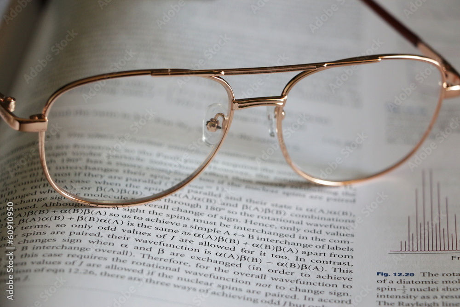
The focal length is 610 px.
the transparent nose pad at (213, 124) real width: 0.006 m.
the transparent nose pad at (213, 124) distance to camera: 0.181 m.
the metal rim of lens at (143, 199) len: 0.054 m.
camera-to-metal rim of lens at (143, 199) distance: 0.178 m.
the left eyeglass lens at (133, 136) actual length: 0.060 m.
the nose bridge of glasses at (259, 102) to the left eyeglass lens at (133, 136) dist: 0.045 m.
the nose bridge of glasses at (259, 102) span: 0.015 m.
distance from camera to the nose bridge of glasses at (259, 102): 0.177 m.
